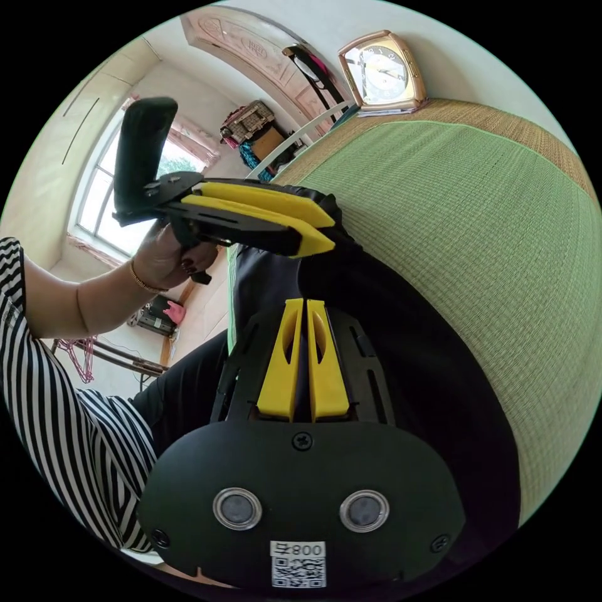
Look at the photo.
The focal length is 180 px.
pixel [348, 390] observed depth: 6.5 cm.
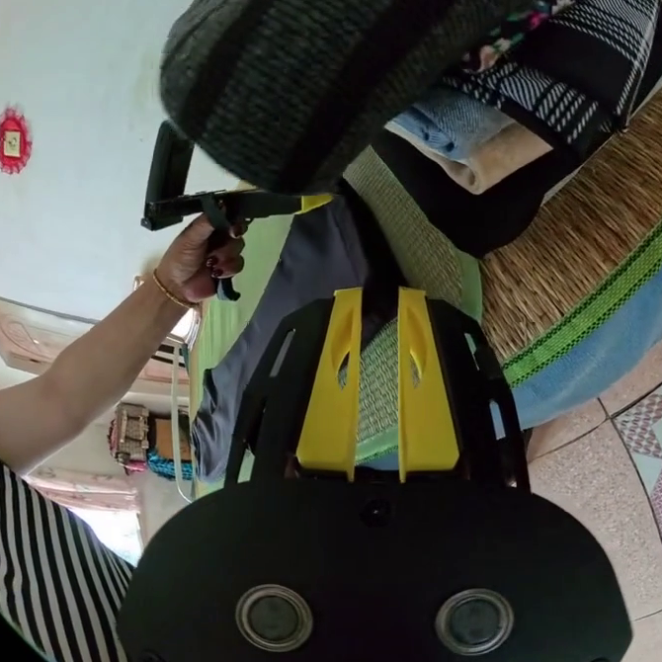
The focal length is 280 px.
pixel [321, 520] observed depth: 4.7 cm.
